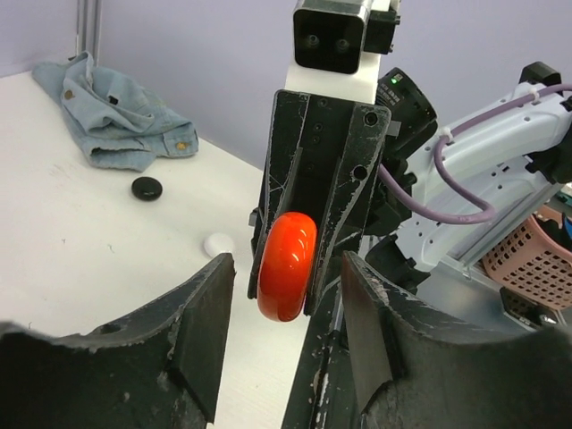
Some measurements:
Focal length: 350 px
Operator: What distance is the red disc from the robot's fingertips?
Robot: Approximately 0.4in.
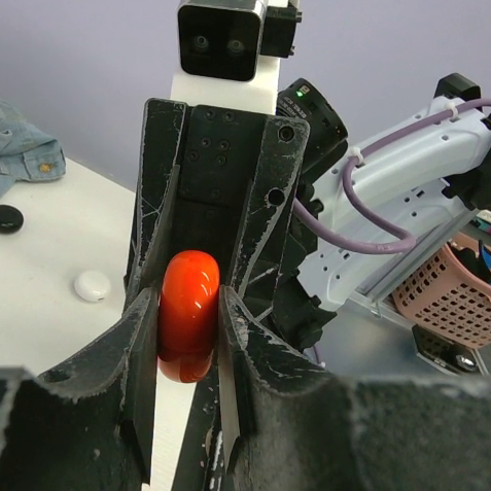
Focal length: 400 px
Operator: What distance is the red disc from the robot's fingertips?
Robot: Approximately 0.6in.
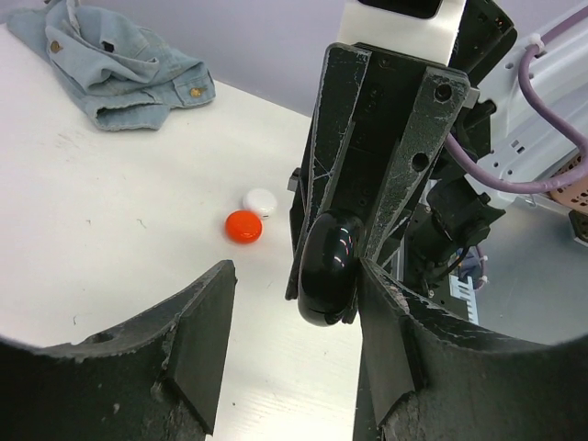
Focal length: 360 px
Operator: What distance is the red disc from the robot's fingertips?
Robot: Approximately 12.8in.
